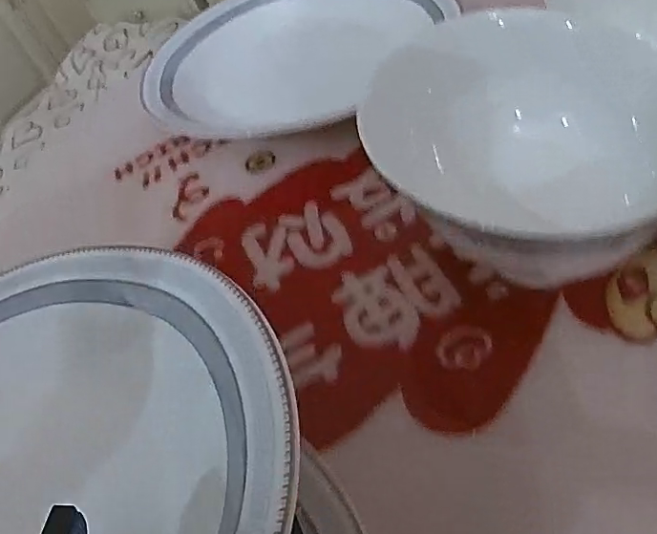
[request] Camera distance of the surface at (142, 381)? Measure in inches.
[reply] around 6.3 in
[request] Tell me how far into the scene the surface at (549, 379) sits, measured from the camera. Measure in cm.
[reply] around 19.7 cm
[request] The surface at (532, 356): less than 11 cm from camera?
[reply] no
